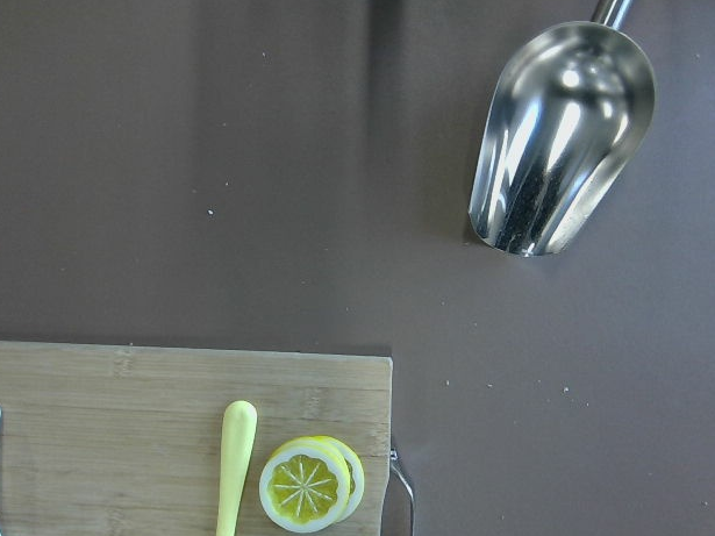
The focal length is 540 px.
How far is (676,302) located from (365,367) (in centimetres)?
21.8

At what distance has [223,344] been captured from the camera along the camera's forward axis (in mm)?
385

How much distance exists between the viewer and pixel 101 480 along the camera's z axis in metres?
0.372

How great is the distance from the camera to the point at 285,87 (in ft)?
1.261

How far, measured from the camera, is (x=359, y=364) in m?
0.366

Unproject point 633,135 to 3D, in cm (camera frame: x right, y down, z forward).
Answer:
(17.3, -8.3, 33.8)

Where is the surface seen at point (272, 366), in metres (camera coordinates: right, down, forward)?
(-0.058, 0.068, 0.368)

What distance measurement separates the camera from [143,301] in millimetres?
388

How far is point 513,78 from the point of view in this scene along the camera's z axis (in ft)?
1.111

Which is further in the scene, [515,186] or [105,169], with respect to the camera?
[105,169]

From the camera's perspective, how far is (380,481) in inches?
14.33

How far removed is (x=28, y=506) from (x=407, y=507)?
26.5 centimetres

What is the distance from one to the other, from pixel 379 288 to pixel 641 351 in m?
0.185

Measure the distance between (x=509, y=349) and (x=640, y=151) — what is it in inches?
6.44

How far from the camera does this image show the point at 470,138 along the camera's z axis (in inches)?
14.85

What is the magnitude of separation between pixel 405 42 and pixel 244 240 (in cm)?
18.1

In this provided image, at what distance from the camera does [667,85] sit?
0.370m

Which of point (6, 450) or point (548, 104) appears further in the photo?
point (6, 450)

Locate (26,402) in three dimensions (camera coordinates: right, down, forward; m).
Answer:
(-0.232, 0.094, 0.375)

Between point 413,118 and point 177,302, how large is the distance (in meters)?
0.214

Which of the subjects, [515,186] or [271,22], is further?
[271,22]
